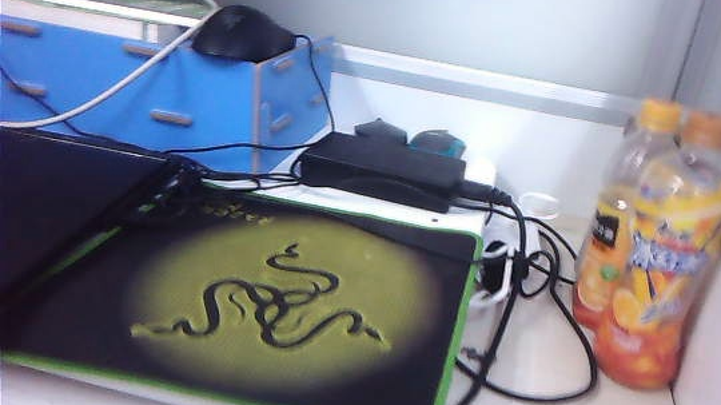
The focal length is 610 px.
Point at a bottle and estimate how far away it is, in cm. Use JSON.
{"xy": [684, 202], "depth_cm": 42.6}
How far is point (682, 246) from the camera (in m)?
0.433
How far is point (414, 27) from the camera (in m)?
0.739
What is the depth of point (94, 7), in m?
0.598
